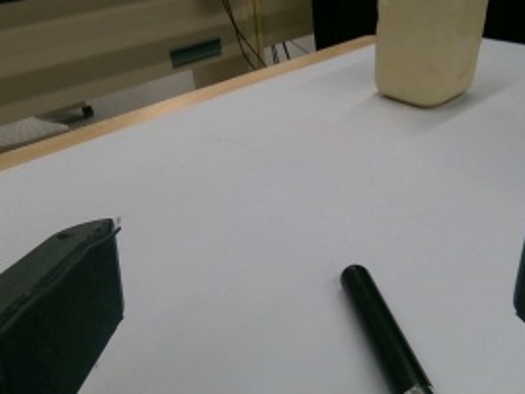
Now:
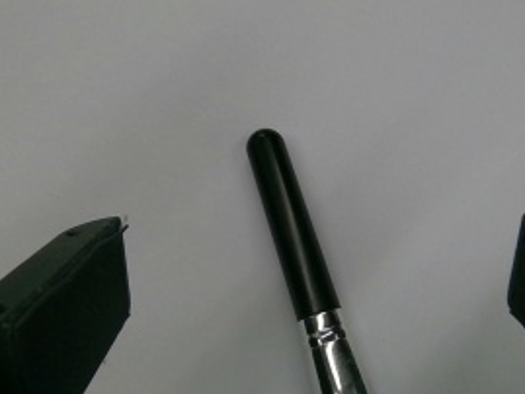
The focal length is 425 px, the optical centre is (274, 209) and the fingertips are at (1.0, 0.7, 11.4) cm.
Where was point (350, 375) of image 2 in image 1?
out of view
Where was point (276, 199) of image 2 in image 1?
[367, 308]
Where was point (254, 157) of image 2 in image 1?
[347, 283]
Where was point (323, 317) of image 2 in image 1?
[418, 392]
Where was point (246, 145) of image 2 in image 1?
[340, 277]
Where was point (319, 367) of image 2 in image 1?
out of view
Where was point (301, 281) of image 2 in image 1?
[395, 364]
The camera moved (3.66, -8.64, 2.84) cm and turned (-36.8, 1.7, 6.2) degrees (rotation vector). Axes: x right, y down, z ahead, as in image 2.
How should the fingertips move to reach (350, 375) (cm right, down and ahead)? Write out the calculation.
In image 1: out of view, so can't triangulate
Depth ≈ 14.2 cm
Right of the camera = (x − centre x) × depth / focal length = (350 − 274) × 14.2 / 425 = 2.5 cm
Down from the camera = (y − centre y) × depth / focal length = (375 − 209) × 14.2 / 425 = 5.5 cm
From the fingertips = (right, down, depth) − fingertips = (2.5, 5.5, 14.2) − (1.0, 0.7, 11.4) = (1.5, 4.8, 2.8) cm
Between the fingers? no
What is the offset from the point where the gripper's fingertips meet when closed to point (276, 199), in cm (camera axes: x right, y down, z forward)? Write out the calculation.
In image 1: (367, 308)
Lens distortion: small
Corrected for the turn = (367, 308) rotated by (36.8, -1.7, -6.2) degrees = (354, 12)
Disparity in y = 12 − 199 = -187 px
Pixels from centre = 12 − 209 = -197 px
Depth = (focal length × move down − pixels from centre × move ahead) / disparity = (425 × (-8.64) − (-197) × 2.84) / (-187) = (-3672 − (-559.48)) / (-187) = -3112.52 / (-187) = 16.6 cm
Right of the camera = (x − centre x) × depth / focal length = (276 − 274) × 16.6 / 425 = 0.1 cm
Down from the camera = (y − centre y) × depth / focal length = (199 − 209) × 16.6 / 425 = -0.4 cm
From the fingertips = (right, down, depth) − fingertips = (0.1, -0.4, 16.6) − (1.0, 0.7, 11.4) = (-0.9, -1.1, 5.2) cm
Between the fingers? no
